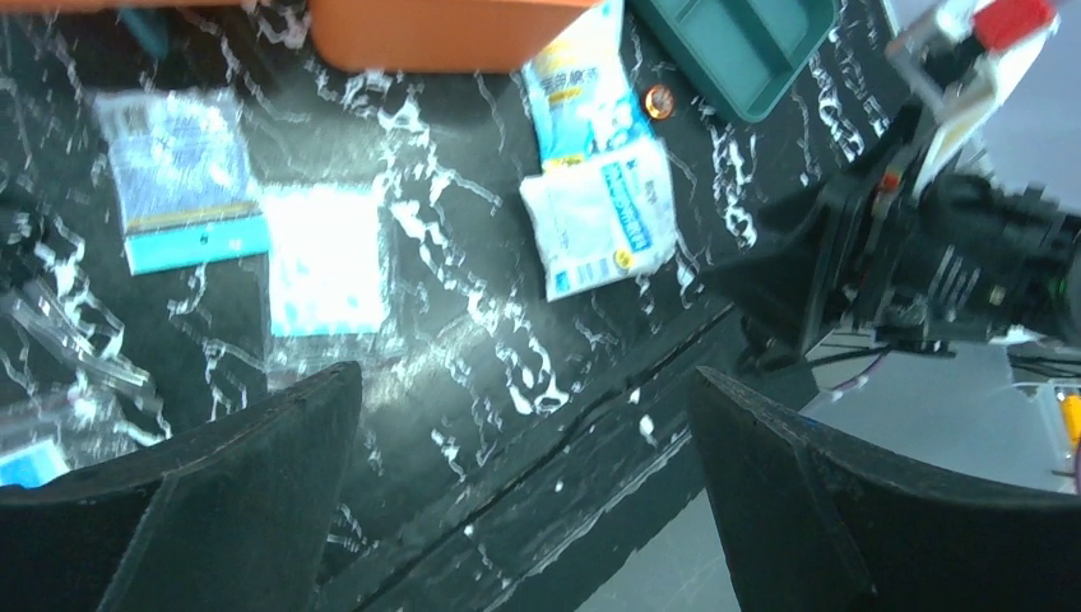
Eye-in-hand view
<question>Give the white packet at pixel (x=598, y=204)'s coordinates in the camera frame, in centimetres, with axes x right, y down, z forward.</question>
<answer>(5.0, -7.8, 40.4)</answer>
